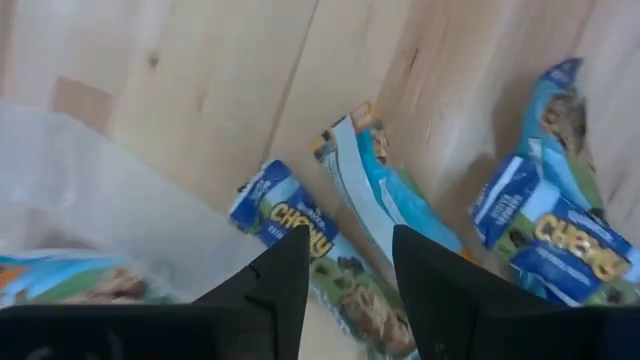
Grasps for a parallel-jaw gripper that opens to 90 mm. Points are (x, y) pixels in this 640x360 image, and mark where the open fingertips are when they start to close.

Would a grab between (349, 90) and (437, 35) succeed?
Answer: No

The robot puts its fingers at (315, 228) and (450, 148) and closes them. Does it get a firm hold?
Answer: No

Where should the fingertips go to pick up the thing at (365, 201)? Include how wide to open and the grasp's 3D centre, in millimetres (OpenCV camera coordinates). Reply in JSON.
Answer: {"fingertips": [[334, 213], [411, 144]], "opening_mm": 52, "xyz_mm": [25, -1, 163]}

